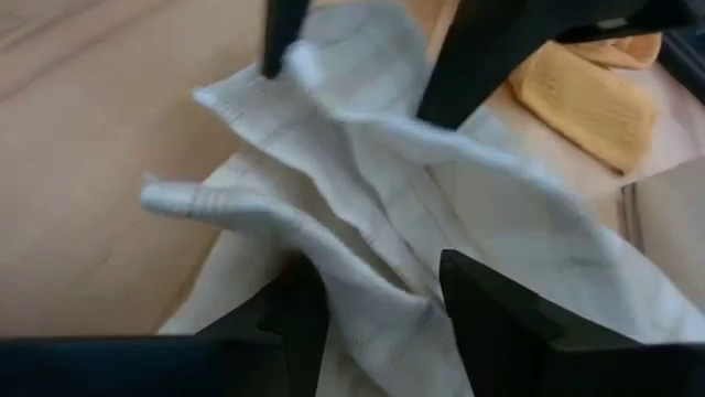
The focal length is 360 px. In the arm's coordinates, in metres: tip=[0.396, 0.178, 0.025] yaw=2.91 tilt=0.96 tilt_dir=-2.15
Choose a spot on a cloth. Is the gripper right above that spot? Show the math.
Cloth: at (368, 189)
Spot straight below the gripper: (348, 284)
Gap right in the image: about 0.001 m
Gap up in the image: about 0.032 m
Image right, in the arm's axes = (cos(yaw), sin(yaw)) = (cos(2.91), sin(2.91)) = (-0.973, 0.230)
Image up, in the arm's axes = (-sin(yaw), cos(yaw)) = (-0.230, -0.973)
Move = gap right * image right + gap up * image up = 0.001 * (-0.973, 0.230) + 0.032 * (-0.230, -0.973) = (-0.008, -0.031) m
Goal = tip + move = (0.396, 0.178) + (-0.008, -0.031) = (0.388, 0.147) m
Length of the move = sqrt((-0.008)^2 + (-0.031)^2) = 0.032 m
Lined up (within 0.02 m)? 0.032 >= 0.02, so no
